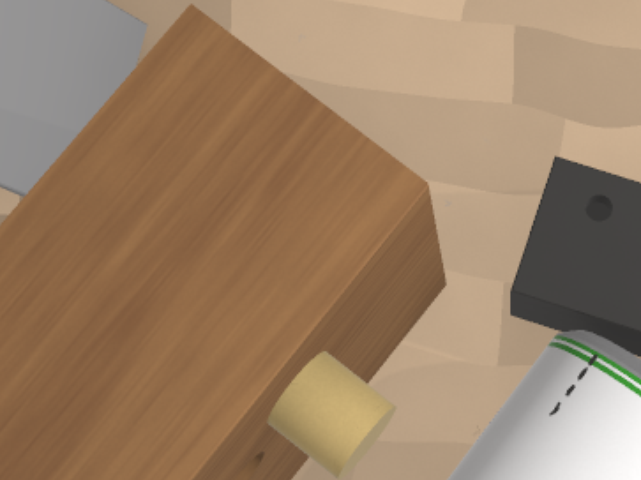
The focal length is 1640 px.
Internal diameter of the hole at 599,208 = 0.3 inches
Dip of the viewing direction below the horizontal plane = 76°
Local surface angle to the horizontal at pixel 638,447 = 5°
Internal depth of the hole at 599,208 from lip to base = 0.3 inches
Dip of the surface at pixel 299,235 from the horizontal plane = 0°
